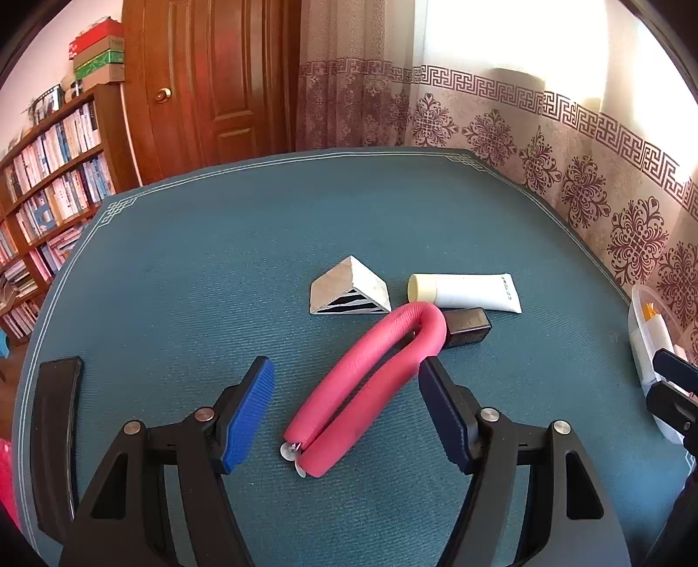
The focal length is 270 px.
If someone wrongly assumed the white squeeze tube at (471, 290) and the folded pink foam tube at (384, 394) were equally far from the camera, would they overestimate or underestimate how big the folded pink foam tube at (384, 394) is compared with the white squeeze tube at (471, 290)? -> overestimate
If the robot shifts sideways to the camera's right, does it go away from or toward the white squeeze tube at (471, 290)? -> toward
Towing the white squeeze tube at (471, 290) and the folded pink foam tube at (384, 394) away from the lens together, is the folded pink foam tube at (384, 394) the trailing one? -> yes
